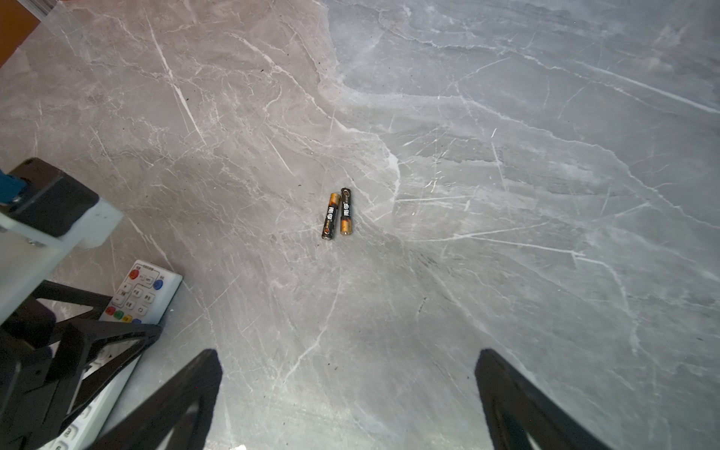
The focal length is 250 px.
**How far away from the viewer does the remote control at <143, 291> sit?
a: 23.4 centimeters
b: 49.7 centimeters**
a

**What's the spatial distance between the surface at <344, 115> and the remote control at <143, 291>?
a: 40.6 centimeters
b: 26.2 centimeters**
b

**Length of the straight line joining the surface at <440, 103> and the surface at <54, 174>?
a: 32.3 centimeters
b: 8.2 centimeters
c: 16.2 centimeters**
a

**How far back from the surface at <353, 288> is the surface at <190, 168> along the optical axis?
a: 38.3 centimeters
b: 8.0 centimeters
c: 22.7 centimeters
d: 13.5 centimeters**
b

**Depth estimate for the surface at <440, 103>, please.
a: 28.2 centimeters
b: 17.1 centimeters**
a

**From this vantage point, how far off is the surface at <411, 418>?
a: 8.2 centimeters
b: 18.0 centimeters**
b

